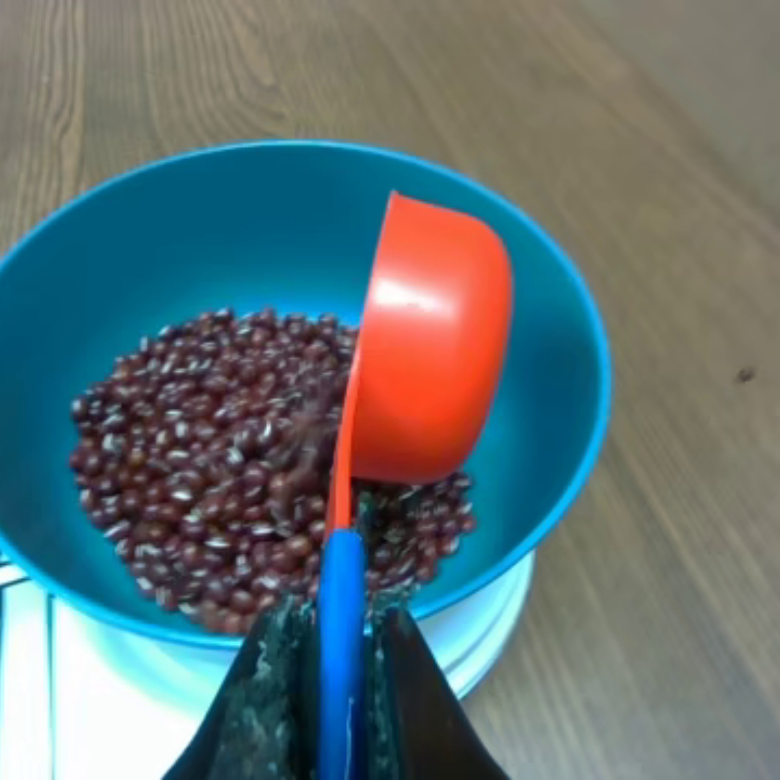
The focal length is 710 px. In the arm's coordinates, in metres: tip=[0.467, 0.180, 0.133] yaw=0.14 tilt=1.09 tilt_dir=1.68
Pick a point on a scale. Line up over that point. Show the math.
Scale: pixel (1, 690)
Going straight down, the gripper lands at: (356, 644)
Offset right in the picture ≈ -0.096 m
Offset up in the picture ≈ 0.023 m (measured in the arm's xy plane; from this camera angle, the point appears below the landing spot)
Picture right, in the arm's axes = (cos(yaw), sin(yaw)) = (cos(0.14), sin(0.14)) = (0.990, 0.140)
Picture up, in the arm's axes = (-sin(yaw), cos(yaw)) = (-0.140, 0.990)
Move = offset right × picture right + offset up × picture up = -0.096 × (0.990, 0.140) + 0.023 × (-0.140, 0.990) = (-0.098, 0.009) m
Goal = tip + move = (0.467, 0.180) + (-0.098, 0.009) = (0.369, 0.189) m
Distance to move = √((-0.098)² + 0.009²) = 0.098 m
Lined up to begin with (within 0.02 m)? 0.098 ≥ 0.02, so no
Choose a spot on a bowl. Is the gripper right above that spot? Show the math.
Bowl: pixel (237, 226)
Going straight down, the gripper lands at: (356, 644)
Offset right in the picture ≈ -0.039 m
Offset up in the picture ≈ 0.164 m
Picture right, in the arm's axes = (cos(yaw), sin(yaw)) = (cos(0.14), sin(0.14)) = (0.990, 0.140)
Picture up, in the arm's axes = (-sin(yaw), cos(yaw)) = (-0.140, 0.990)
Move = offset right × picture right + offset up × picture up = -0.039 × (0.990, 0.140) + 0.164 × (-0.140, 0.990) = (-0.062, 0.157) m
Goal = tip + move = (0.467, 0.180) + (-0.062, 0.157) = (0.405, 0.337) m
Distance to move = √((-0.062)² + 0.157²) = 0.169 m
Lined up (within 0.02 m)? 0.169 ≥ 0.02, so no
